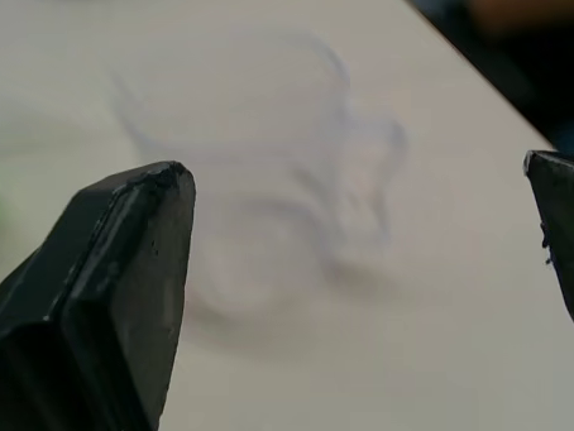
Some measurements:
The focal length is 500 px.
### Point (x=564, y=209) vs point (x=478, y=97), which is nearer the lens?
Should be point (x=564, y=209).

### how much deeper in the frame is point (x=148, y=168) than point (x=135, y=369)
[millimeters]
Around 20 millimetres, I think.

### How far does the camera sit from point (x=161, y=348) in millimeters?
75 millimetres or so.

